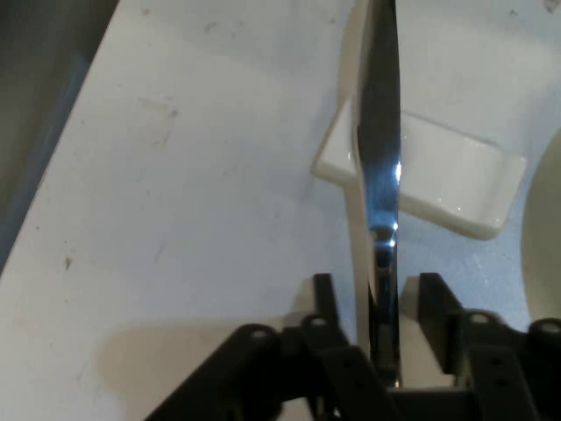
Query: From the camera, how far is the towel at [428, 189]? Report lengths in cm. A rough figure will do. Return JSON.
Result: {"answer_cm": null}
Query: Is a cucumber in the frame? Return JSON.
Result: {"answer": false}
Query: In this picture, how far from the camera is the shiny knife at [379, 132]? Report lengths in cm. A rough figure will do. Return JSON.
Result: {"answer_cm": 20}
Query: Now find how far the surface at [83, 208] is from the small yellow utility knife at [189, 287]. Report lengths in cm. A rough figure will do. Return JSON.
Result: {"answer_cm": null}
